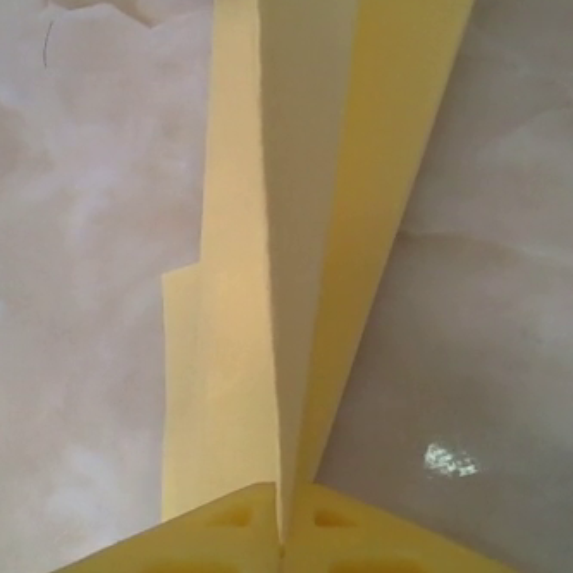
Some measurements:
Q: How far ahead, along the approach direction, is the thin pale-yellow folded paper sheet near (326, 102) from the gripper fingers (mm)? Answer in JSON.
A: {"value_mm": 57}
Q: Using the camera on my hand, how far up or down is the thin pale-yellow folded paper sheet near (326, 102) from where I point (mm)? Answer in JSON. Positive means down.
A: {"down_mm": -45}
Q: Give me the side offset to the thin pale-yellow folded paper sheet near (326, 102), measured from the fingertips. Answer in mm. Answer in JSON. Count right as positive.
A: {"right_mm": 8}
